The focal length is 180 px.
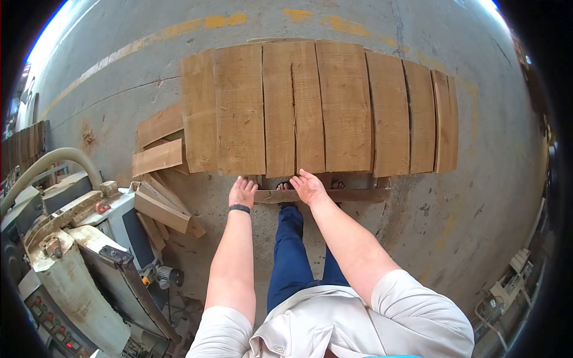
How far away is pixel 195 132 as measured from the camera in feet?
2.110

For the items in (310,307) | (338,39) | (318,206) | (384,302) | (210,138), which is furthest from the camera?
(338,39)

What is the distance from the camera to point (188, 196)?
1222 mm

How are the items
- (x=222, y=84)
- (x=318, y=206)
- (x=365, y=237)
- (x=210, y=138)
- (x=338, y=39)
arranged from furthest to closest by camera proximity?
(x=338, y=39)
(x=210, y=138)
(x=222, y=84)
(x=318, y=206)
(x=365, y=237)

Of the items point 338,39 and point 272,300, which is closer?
point 272,300

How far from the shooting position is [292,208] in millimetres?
1123

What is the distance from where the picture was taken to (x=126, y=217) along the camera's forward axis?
0.974m

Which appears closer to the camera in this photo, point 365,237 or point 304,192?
point 365,237

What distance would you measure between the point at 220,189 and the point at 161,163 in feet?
1.533

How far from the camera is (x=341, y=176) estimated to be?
45.44 inches

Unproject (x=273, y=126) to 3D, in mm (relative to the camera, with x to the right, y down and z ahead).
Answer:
(-26, -218, 616)

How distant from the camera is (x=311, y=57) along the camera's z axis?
527 mm

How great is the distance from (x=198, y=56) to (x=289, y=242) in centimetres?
89.1

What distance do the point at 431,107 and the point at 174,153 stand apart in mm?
1493

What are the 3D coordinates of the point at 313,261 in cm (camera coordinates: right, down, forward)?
(27.7, 62.0, 146.5)

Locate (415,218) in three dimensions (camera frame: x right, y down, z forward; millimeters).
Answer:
(1227, 268, 1329)

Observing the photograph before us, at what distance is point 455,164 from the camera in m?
0.678

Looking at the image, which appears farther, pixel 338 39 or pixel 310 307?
pixel 338 39

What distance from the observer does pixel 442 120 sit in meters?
0.587

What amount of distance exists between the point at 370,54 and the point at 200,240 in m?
1.694

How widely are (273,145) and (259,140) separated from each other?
54 mm

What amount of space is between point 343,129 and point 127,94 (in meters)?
1.721

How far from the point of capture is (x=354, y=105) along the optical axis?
58.2cm
